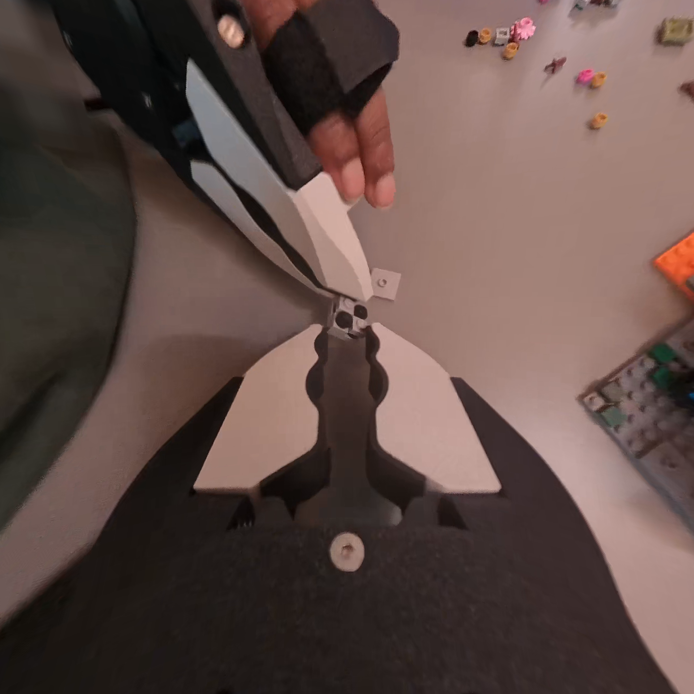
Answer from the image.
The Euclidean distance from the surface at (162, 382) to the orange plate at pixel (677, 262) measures 28 cm.
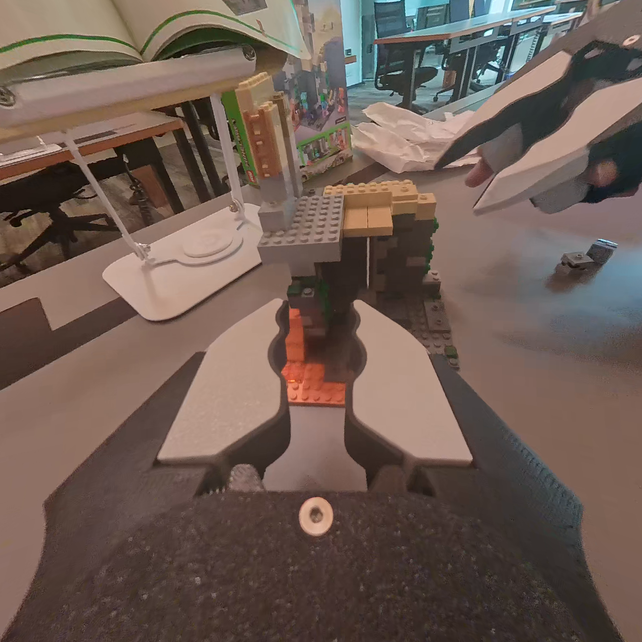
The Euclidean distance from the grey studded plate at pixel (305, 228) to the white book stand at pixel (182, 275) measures 21 cm.
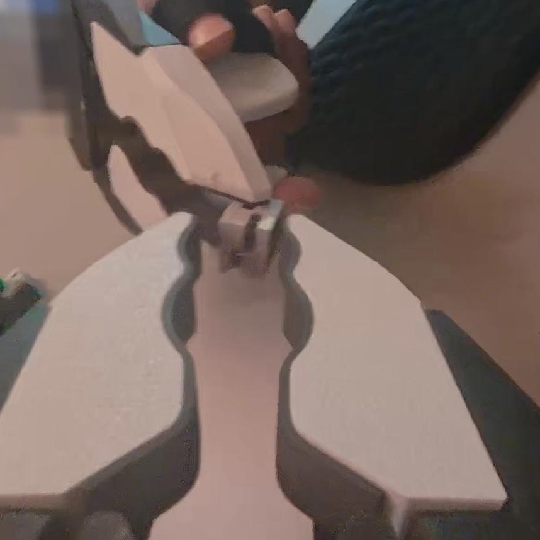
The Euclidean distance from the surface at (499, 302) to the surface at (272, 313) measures 10 cm.
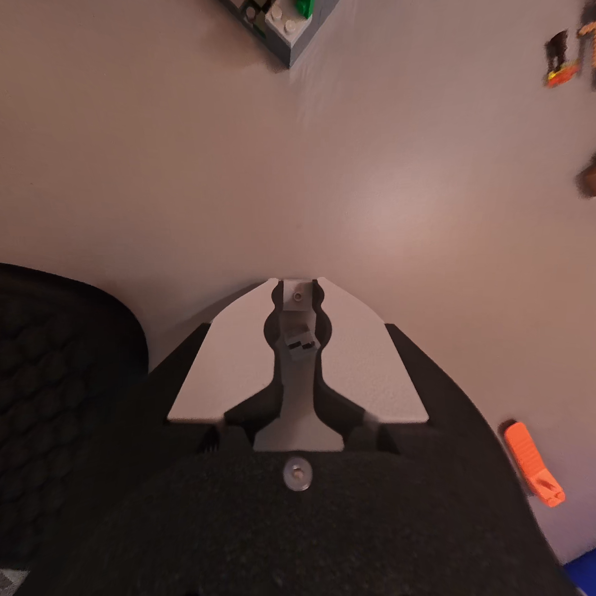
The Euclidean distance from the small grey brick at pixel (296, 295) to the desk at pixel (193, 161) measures 9 cm.
